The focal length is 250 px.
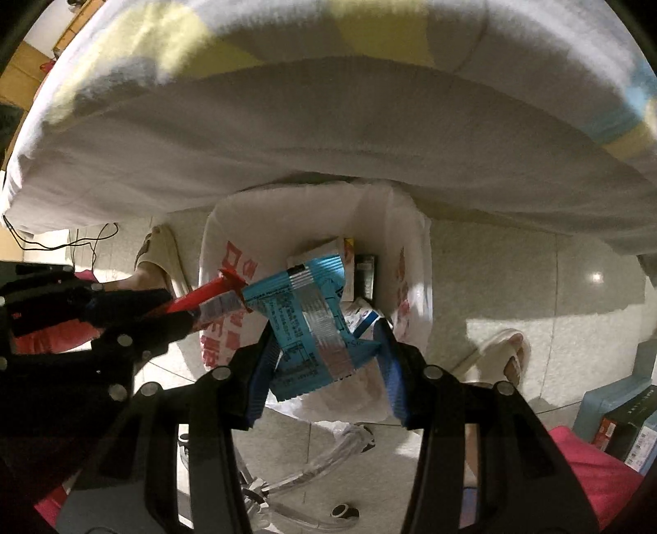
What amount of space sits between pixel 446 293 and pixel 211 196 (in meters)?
0.394

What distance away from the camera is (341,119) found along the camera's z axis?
0.321ft

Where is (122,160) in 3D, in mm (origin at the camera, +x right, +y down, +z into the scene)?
(-127, -64, 107)

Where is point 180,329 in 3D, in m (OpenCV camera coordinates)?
(-0.075, 0.033, 0.109)

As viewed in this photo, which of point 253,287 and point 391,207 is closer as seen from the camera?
point 253,287

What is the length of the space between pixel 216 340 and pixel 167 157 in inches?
8.02

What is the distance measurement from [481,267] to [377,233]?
0.241m

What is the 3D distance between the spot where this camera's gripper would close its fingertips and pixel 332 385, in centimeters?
12.5

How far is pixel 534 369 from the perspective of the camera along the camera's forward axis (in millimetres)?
356

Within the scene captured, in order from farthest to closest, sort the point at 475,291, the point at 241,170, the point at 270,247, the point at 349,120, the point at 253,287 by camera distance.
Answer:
the point at 475,291
the point at 270,247
the point at 241,170
the point at 253,287
the point at 349,120

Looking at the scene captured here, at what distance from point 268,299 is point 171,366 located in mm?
584

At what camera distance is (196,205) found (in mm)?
292

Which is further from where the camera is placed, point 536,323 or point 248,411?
point 536,323

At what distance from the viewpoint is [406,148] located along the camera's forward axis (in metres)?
0.123

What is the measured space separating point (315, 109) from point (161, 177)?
0.147 metres

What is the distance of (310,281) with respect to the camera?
0.118 m

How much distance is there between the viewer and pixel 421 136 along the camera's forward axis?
0.343 ft

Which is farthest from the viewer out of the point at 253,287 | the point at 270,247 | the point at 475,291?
the point at 475,291

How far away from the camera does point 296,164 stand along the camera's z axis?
17.2 centimetres

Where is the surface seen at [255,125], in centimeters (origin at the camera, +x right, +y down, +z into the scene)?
(-3.4, -6.5, 10.3)

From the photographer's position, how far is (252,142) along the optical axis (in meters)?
0.127

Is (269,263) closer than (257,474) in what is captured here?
Yes

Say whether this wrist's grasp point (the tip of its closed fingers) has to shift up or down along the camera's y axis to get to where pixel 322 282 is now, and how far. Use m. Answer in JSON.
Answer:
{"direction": "up", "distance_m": 0.028}

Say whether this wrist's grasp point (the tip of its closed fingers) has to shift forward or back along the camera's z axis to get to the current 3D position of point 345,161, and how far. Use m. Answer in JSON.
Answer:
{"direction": "forward", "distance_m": 0.032}

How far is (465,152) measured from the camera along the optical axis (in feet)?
0.366

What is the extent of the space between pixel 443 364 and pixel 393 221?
302 mm

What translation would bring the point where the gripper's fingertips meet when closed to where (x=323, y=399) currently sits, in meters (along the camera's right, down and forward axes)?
(-0.005, 0.088, 0.080)
